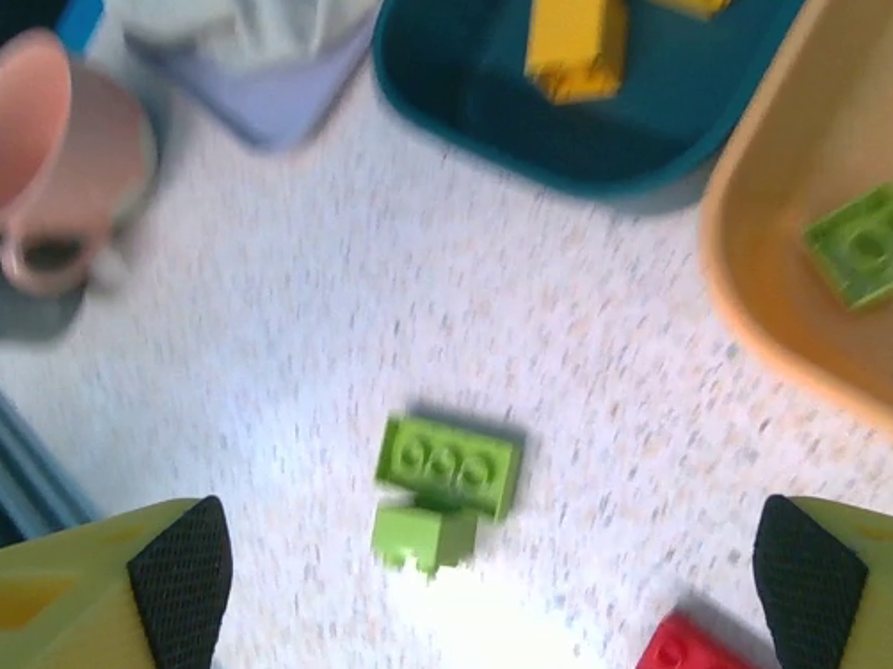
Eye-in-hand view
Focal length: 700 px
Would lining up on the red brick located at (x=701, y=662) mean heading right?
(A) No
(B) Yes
(B) Yes
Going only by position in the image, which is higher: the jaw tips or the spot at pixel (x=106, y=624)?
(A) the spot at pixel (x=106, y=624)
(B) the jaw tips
(B) the jaw tips
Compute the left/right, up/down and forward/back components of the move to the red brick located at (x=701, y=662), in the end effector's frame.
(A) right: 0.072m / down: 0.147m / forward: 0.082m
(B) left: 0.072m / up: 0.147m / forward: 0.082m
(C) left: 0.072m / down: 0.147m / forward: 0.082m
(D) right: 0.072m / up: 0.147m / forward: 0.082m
(A) right: 0.072m / down: 0.147m / forward: 0.082m
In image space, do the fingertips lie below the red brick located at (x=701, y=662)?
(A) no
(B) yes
(A) no
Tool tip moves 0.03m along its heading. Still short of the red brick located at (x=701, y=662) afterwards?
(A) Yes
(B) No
(A) Yes
